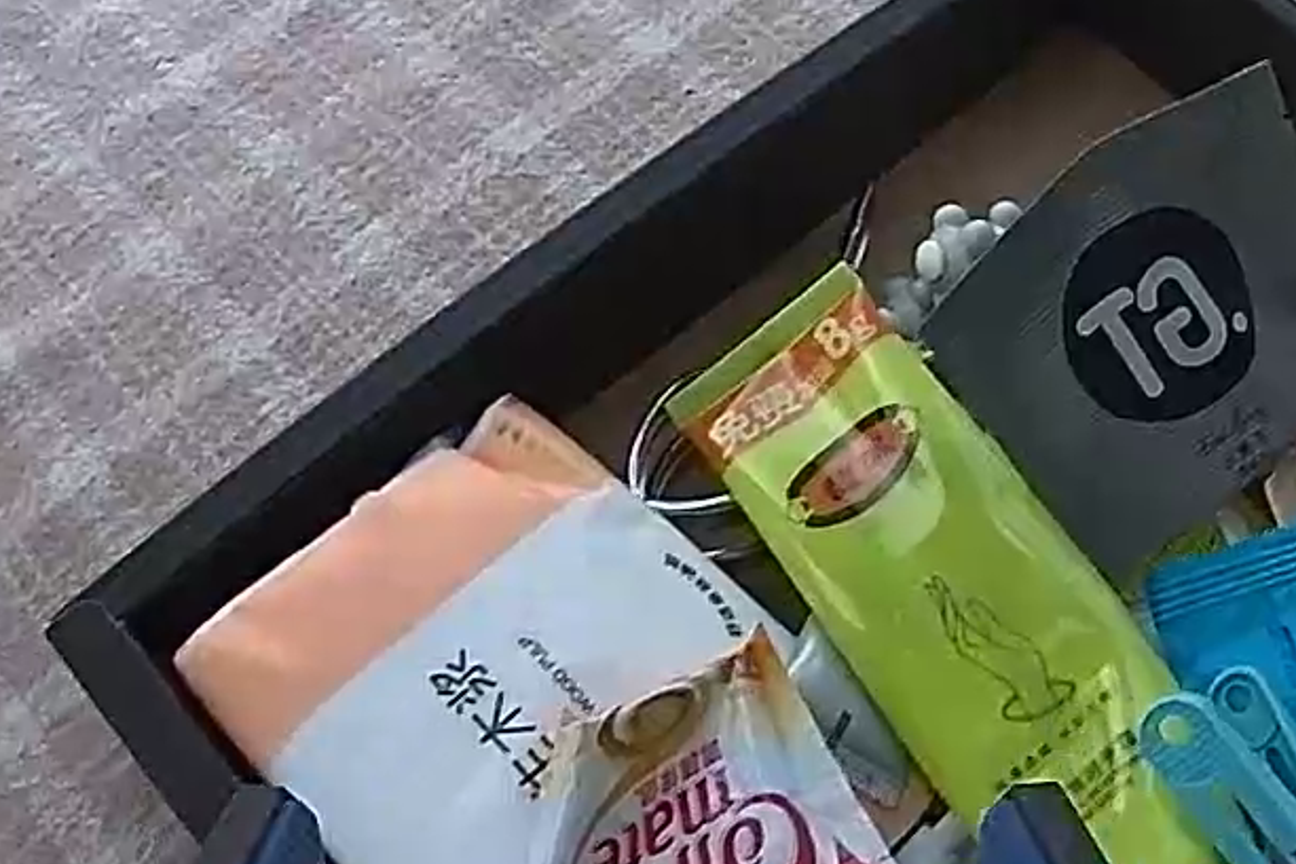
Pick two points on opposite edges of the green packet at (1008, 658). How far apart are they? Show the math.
Real size: about 4.4 cm
Edge pixels: (897, 737), (1113, 585)
Size in pixels = sqrt((1113 - 897)^2 + (737 - 585)^2) = 264 px
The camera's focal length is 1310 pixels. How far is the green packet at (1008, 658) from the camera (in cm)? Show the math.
Distance = focal length * real size / size in pixels = 1310 * 4.4 / 264 = 21.8 cm
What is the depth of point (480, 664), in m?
0.214
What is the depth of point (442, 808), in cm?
20.4
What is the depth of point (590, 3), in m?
0.340
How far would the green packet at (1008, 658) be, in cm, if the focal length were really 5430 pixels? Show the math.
Distance = focal length * real size / size in pixels = 5430 * 4.4 / 264 = 90.5 cm
